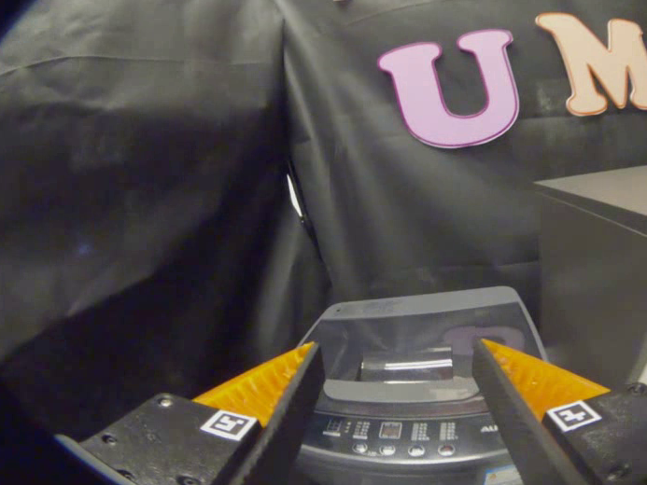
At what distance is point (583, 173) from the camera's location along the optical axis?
0.370m

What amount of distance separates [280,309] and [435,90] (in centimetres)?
55.3

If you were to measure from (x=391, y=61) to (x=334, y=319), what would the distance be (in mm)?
519

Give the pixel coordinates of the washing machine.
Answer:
(407, 427)

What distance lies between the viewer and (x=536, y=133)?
38.2 centimetres

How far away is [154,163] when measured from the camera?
1.335 feet

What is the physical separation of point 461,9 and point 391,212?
0.461 meters

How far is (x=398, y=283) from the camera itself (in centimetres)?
56.8

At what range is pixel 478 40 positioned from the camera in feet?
1.163

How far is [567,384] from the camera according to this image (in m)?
0.076

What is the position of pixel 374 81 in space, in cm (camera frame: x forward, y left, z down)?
(46.2, -7.4, -32.2)

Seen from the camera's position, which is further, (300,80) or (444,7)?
(300,80)

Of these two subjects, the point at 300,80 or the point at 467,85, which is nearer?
the point at 467,85

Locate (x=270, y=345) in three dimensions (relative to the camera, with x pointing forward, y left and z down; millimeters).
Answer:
(590, 118, 238)

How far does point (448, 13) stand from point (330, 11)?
0.226 metres

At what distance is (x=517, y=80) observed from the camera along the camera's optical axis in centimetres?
36.1

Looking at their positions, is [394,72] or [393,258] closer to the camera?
[394,72]

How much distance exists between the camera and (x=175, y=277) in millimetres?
462
